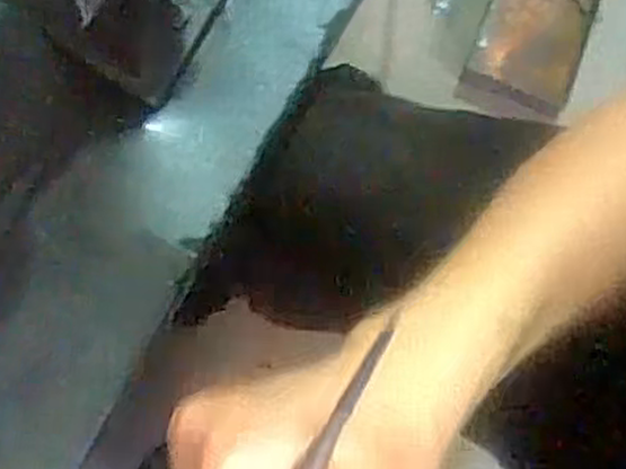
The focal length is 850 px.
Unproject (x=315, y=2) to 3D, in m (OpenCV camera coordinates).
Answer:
(0.001, -0.103, 0.373)

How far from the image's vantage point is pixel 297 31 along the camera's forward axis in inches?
14.50

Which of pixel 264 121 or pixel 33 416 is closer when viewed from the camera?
pixel 33 416

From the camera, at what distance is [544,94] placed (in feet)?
3.342

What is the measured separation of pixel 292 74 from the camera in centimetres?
36.3

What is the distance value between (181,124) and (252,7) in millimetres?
62

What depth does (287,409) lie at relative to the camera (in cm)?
25.3

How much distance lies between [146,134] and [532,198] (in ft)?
0.535

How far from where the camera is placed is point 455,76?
1.034m

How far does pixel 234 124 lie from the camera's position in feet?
1.155

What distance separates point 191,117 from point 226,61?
0.030 meters

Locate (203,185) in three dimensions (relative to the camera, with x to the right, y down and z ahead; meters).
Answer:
(-0.045, -0.020, 0.344)

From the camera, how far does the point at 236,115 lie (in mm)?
353

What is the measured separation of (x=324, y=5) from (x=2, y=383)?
0.677ft

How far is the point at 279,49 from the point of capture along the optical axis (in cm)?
36.6

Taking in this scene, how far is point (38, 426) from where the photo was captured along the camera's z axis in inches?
12.38

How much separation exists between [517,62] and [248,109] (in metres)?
0.743

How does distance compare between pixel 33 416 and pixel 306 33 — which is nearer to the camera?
pixel 33 416

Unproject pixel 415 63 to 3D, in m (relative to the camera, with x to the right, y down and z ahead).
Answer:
(0.122, -0.206, 1.018)

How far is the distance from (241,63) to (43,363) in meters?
0.147
